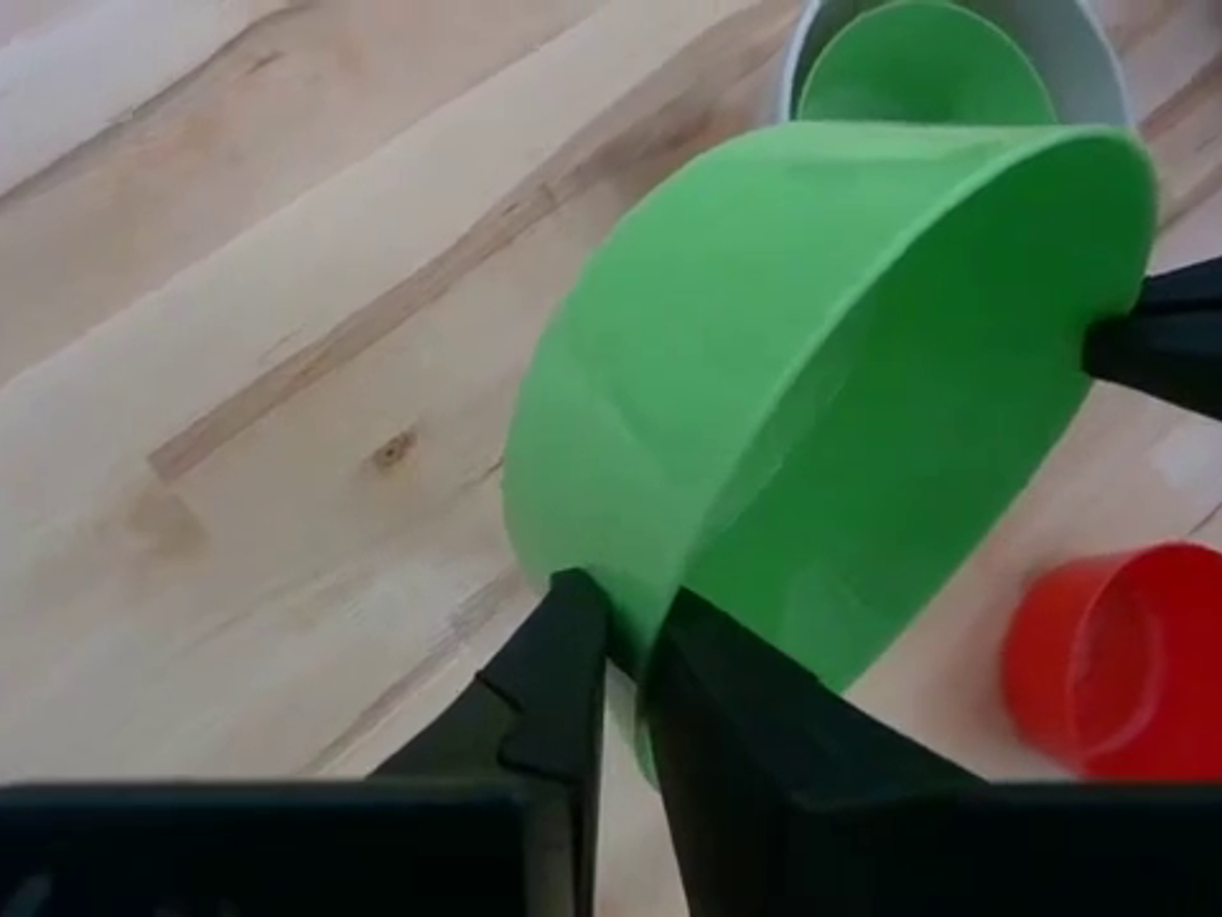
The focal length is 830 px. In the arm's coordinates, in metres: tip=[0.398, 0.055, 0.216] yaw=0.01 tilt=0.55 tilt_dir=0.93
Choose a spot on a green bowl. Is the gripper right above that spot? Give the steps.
Green bowl: at (729, 332)
Going straight down, the gripper lands at: (383, 564)
Error right in the image ≈ 0.004 m
Error up in the image ≈ 0.033 m
Image right, in the arm's axes = (cos(yaw), sin(yaw)) = (cos(0.01), sin(0.01)) = (1.000, 0.010)
Image up, in the arm's axes = (-sin(yaw), cos(yaw)) = (-0.010, 1.000)
Move = error right × image right + error up × image up = 0.004 × (1.000, 0.010) + 0.033 × (-0.010, 1.000) = (0.004, 0.033) m
New position = tip + move = (0.398, 0.055) + (0.004, 0.033) = (0.402, 0.088) m
Distance to move = √(0.004² + 0.033²) = 0.033 m
Lined up (within 0.02 m)? 0.033 ≥ 0.02, so no
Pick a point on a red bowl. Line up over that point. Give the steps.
Red bowl: at (1141, 650)
Going straight down, the gripper lands at: (383, 564)
Error right in the image ≈ 0.361 m
Error up in the image ≈ -0.047 m
Image right, in the arm's axes = (cos(yaw), sin(yaw)) = (cos(0.01), sin(0.01)) = (1.000, 0.010)
Image up, in the arm's axes = (-sin(yaw), cos(yaw)) = (-0.010, 1.000)
Move = error right × image right + error up × image up = 0.361 × (1.000, 0.010) + (-0.047) × (-0.010, 1.000) = (0.361, -0.043) m
New position = tip + move = (0.398, 0.055) + (0.361, -0.043) = (0.759, 0.012) m
Distance to move = √(0.361² + (-0.043)²) = 0.364 m
Lined up before the move (within 0.02 m)? 0.364 ≥ 0.02, so no
